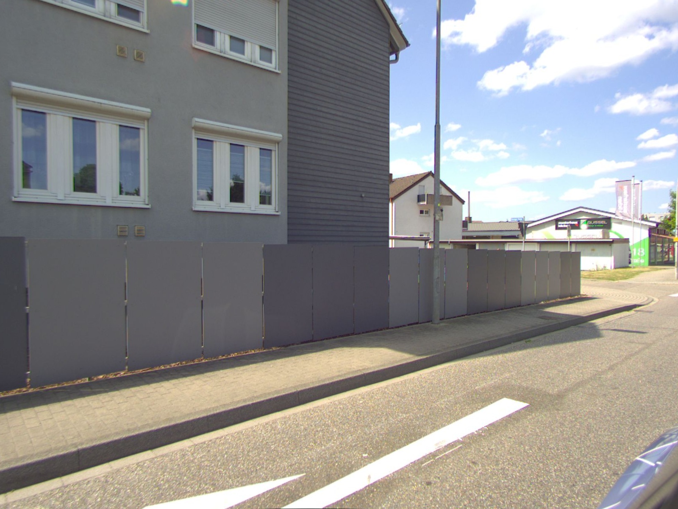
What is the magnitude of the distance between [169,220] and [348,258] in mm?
2989

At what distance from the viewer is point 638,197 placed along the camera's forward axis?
3743 centimetres

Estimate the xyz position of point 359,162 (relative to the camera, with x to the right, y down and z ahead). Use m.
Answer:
(0.53, -2.36, 11.21)

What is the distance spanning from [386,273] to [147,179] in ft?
14.0

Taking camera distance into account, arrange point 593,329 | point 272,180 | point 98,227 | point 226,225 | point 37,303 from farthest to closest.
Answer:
1. point 593,329
2. point 272,180
3. point 226,225
4. point 98,227
5. point 37,303

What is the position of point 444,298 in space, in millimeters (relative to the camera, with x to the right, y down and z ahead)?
(2137, 867, 8775)

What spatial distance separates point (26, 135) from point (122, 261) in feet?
9.50

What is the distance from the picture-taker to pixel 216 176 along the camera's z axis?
731cm

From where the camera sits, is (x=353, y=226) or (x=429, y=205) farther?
(x=429, y=205)

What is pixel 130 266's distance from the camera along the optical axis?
14.9ft

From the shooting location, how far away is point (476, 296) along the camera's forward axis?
970 centimetres

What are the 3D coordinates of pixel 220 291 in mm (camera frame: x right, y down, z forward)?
(-1510, 458, 5297)

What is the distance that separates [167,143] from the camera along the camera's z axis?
6.65 metres

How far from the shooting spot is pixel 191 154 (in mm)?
6905

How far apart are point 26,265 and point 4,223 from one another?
2.00m

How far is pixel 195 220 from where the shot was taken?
6.98 metres

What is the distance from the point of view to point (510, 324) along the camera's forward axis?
8413mm

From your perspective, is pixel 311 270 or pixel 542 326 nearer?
pixel 311 270

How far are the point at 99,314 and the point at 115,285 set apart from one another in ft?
1.08

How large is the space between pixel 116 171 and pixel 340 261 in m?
3.69

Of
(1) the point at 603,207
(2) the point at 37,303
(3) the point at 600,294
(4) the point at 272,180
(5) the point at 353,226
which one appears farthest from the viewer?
(1) the point at 603,207

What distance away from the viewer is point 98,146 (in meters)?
6.02

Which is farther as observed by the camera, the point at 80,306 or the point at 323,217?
the point at 323,217
